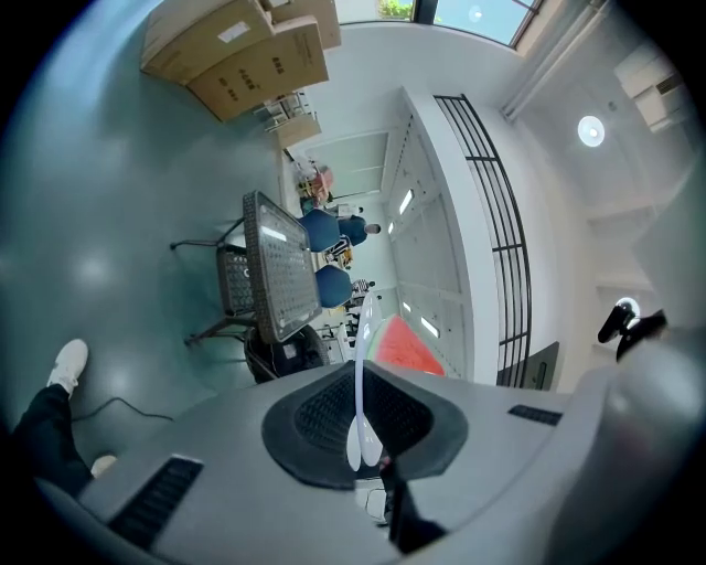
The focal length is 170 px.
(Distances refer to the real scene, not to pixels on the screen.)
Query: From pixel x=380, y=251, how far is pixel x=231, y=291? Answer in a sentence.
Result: The real-world distance between pixel x=380, y=251 and pixel x=231, y=291 is approximately 688.2 centimeters.
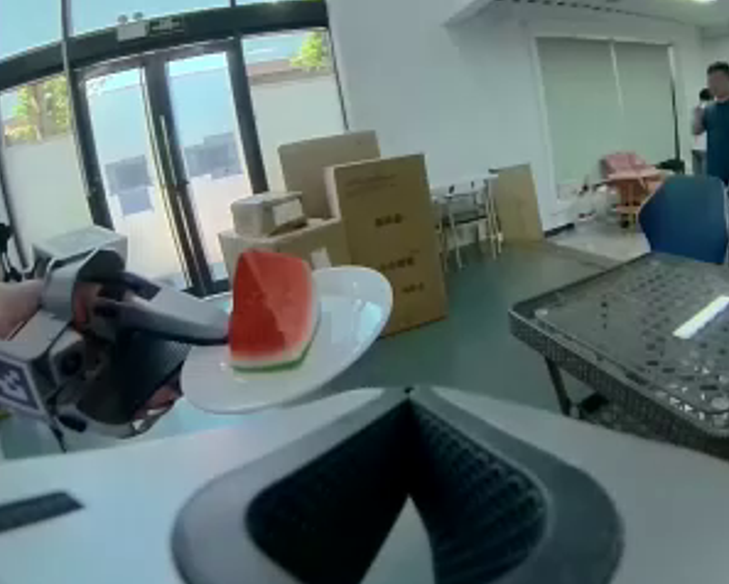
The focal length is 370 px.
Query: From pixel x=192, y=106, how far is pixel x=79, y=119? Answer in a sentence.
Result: The real-world distance between pixel x=192, y=106 and pixel x=79, y=119 is approximately 115.8 centimeters.
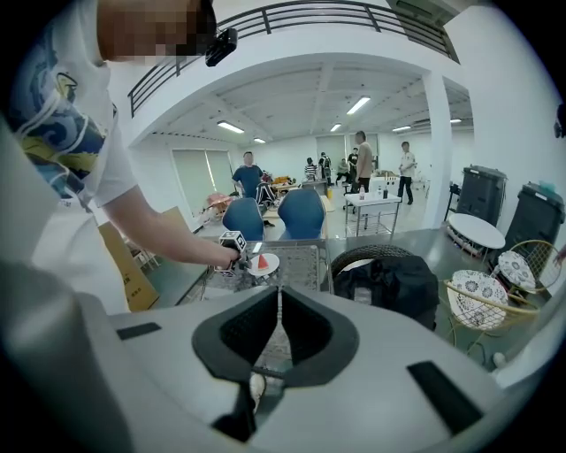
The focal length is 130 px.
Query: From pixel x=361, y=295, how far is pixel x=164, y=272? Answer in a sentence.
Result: The real-world distance between pixel x=361, y=295 and pixel x=164, y=272 is approximately 258.9 centimeters.
